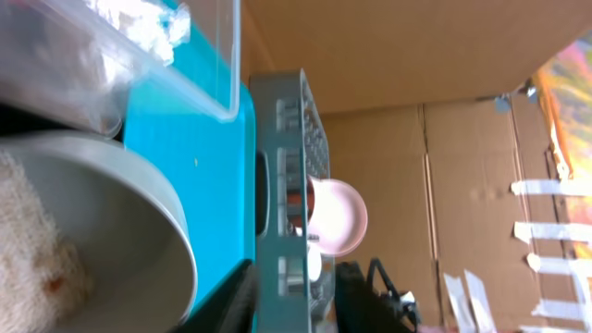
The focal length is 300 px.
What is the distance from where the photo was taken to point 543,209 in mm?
1002

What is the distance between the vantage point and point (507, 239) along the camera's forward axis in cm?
100.6

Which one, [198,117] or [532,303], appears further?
[532,303]

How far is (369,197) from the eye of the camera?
3.691 ft

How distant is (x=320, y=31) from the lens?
2.300ft

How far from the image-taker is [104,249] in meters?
0.202

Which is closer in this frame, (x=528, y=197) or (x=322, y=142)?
(x=322, y=142)

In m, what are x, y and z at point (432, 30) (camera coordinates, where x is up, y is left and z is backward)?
(0.326, -0.321, -0.707)

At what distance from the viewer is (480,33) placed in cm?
72.4

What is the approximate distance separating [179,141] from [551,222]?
1.199 meters

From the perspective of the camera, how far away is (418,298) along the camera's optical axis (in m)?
1.028

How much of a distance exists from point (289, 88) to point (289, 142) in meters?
0.110

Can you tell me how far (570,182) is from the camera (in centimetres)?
99.9

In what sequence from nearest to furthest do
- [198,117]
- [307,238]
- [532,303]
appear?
[198,117] < [307,238] < [532,303]

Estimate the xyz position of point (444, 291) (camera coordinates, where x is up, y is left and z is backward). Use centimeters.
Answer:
(-42.3, -50.2, -101.5)

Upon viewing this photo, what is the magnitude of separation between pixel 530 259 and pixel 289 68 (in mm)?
994

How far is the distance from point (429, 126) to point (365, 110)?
0.804ft

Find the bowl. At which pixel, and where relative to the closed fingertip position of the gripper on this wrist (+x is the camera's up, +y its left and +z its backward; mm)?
[110, 230], offset (-9, 124, -105)
